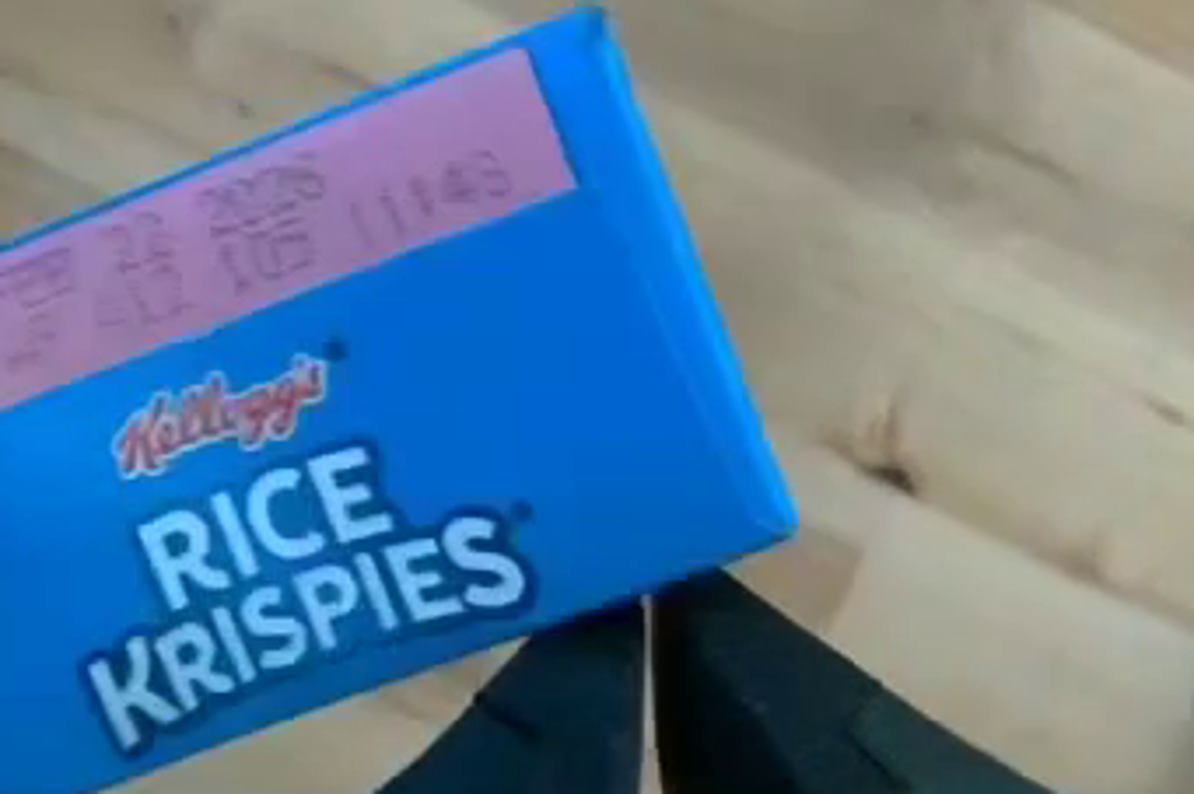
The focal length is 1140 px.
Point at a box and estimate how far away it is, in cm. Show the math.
Location: (313, 421)
Edge pixels: (177, 175), (380, 682)
Size in the image = sqrt((380 - 177)^2 + (682 - 175)^2) = 546 px
True size: about 4.2 cm
Depth = focal length * true size / size in the image = 1140 * 4.2 / 546 = 8.8 cm
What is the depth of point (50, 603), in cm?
8.8
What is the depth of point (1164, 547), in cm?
21.0
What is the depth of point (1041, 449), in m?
0.21
